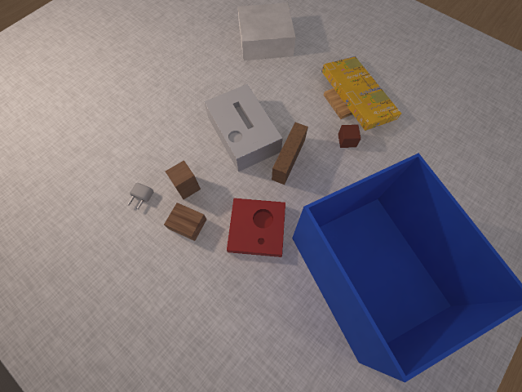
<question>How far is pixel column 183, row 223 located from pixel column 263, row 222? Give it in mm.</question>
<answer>133</answer>
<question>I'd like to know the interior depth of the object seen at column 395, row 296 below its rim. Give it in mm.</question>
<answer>150</answer>
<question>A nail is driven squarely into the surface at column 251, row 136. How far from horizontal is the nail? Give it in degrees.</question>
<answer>90</answer>
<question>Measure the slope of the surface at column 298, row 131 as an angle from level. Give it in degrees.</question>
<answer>0</answer>
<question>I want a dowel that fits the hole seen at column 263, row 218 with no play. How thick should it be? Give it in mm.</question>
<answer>35</answer>
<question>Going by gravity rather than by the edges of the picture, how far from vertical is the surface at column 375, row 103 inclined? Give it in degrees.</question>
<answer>82</answer>
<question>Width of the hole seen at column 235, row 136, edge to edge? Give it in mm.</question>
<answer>26</answer>
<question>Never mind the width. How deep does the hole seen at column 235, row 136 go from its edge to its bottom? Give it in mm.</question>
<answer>7</answer>
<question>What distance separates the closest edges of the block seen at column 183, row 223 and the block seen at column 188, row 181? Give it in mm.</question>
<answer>16</answer>
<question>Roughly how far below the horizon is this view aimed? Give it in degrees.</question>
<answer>67</answer>
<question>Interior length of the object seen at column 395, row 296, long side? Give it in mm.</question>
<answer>200</answer>
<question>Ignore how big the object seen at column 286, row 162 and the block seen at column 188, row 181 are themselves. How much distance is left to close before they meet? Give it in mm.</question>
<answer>131</answer>
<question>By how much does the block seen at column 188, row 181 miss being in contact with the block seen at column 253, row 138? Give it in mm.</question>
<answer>77</answer>
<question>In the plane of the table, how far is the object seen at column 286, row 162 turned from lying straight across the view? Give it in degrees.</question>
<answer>66</answer>
